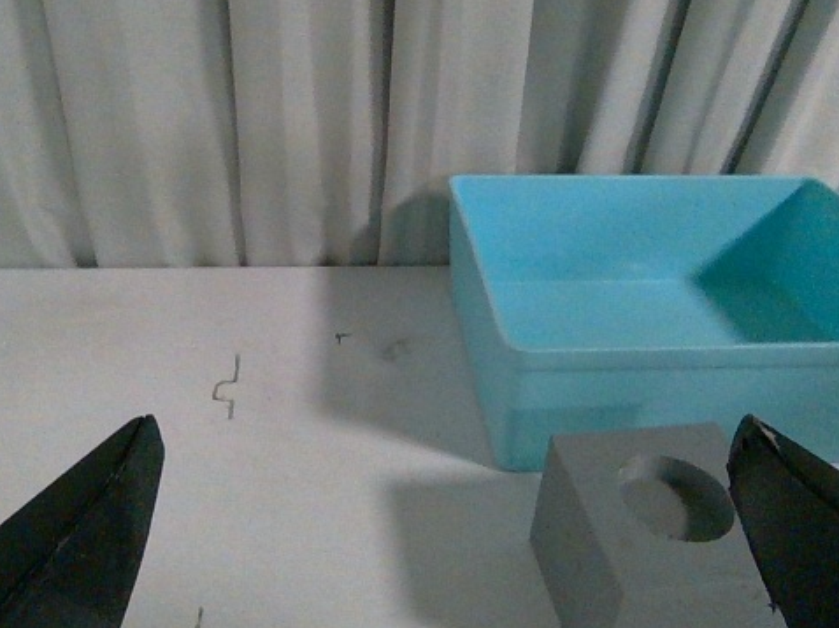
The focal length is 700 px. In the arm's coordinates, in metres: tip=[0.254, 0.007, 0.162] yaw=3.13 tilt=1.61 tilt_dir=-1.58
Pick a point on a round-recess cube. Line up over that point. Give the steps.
Round-recess cube: pixel (662, 565)
Going straight down, the gripper lands: below the image
Error right in the image ≈ 0.117 m
Error up in the image ≈ 0.115 m
Image right, in the arm's axes = (cos(yaw), sin(yaw)) = (cos(3.13), sin(3.13)) = (-1.000, 0.012)
Image up, in the arm's axes = (-sin(yaw), cos(yaw)) = (-0.012, -1.000)
Move = error right × image right + error up × image up = 0.117 × (-1.000, 0.012) + 0.115 × (-0.012, -1.000) = (-0.118, -0.114) m
New position = tip + move = (0.254, 0.007) + (-0.118, -0.114) = (0.136, -0.107) m
Distance to move = √((-0.118)² + (-0.114)²) = 0.164 m
Already lined up (within 0.02 m)? 0.164 ≥ 0.02, so no
